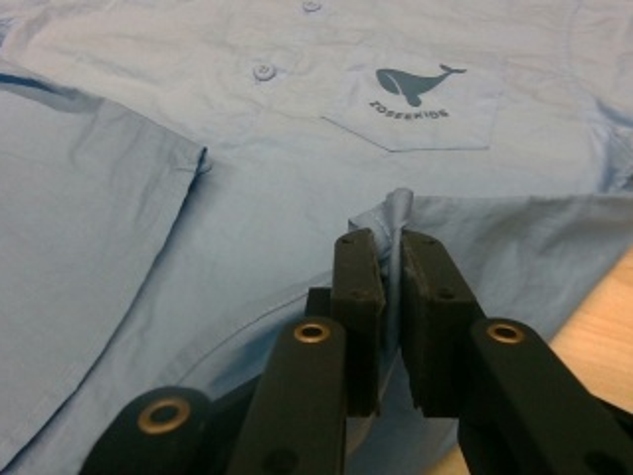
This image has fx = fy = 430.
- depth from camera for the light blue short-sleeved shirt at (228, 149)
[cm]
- 21.7 centimeters.
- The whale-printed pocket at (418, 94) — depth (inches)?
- Estimated at 9.0 inches.
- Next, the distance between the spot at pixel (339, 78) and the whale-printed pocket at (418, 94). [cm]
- It's about 4.6 centimeters.
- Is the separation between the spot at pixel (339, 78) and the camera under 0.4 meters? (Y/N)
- Y
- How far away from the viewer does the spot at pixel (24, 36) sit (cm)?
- That's 28.9 centimeters.
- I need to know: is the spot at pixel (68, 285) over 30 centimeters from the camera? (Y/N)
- N
